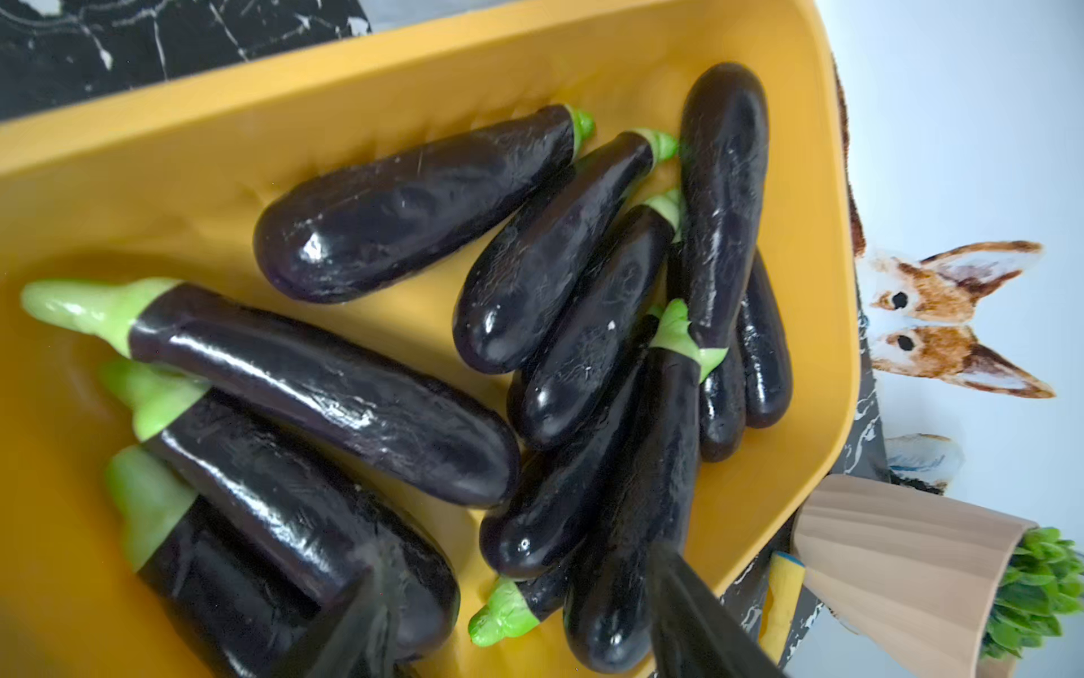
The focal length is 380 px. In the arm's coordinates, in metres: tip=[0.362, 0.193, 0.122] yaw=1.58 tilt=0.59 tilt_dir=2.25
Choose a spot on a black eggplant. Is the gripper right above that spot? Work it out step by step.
Black eggplant: pixel (532, 530)
Going straight down, the gripper lands at: (467, 479)
Gap right in the picture ≈ 0.028 m
Gap up in the picture ≈ -0.026 m
Picture right, in the arm's axes = (cos(yaw), sin(yaw)) = (cos(1.58), sin(1.58)) = (-0.009, 1.000)
Picture up, in the arm's axes = (-sin(yaw), cos(yaw)) = (-1.000, -0.009)
Move = gap right × picture right + gap up × picture up = 0.028 × (-0.009, 1.000) + (-0.026) × (-1.000, -0.009) = (0.026, 0.028) m
Goal = tip + move = (0.362, 0.193) + (0.026, 0.028) = (0.388, 0.221) m
Distance to move = √(0.026² + 0.028²) = 0.038 m
Lined up (within 0.02 m)? 0.038 ≥ 0.02, so no
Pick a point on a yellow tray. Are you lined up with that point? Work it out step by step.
Yellow tray: pixel (141, 179)
Going straight down, the gripper lands at: (467, 479)
Gap right in the picture ≈ -0.082 m
Gap up in the picture ≈ 0.087 m
Picture right, in the arm's axes = (cos(yaw), sin(yaw)) = (cos(1.58), sin(1.58)) = (-0.009, 1.000)
Picture up, in the arm's axes = (-sin(yaw), cos(yaw)) = (-1.000, -0.009)
Move = gap right × picture right + gap up × picture up = -0.082 × (-0.009, 1.000) + 0.087 × (-1.000, -0.009) = (-0.086, -0.083) m
Goal = tip + move = (0.362, 0.193) + (-0.086, -0.083) = (0.276, 0.110) m
Distance to move = √((-0.086)² + (-0.083)²) = 0.120 m
Lined up (within 0.02 m)? 0.120 ≥ 0.02, so no
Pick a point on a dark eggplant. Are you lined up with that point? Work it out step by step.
Dark eggplant: pixel (528, 266)
Going straight down, the gripper lands at: (467, 479)
Gap right in the picture ≈ 0.030 m
Gap up in the picture ≈ 0.073 m
Picture right, in the arm's axes = (cos(yaw), sin(yaw)) = (cos(1.58), sin(1.58)) = (-0.009, 1.000)
Picture up, in the arm's axes = (-sin(yaw), cos(yaw)) = (-1.000, -0.009)
Move = gap right × picture right + gap up × picture up = 0.030 × (-0.009, 1.000) + 0.073 × (-1.000, -0.009) = (-0.073, 0.029) m
Goal = tip + move = (0.362, 0.193) + (-0.073, 0.029) = (0.289, 0.222) m
Distance to move = √((-0.073)² + 0.029²) = 0.079 m
Lined up (within 0.02 m)? 0.079 ≥ 0.02, so no
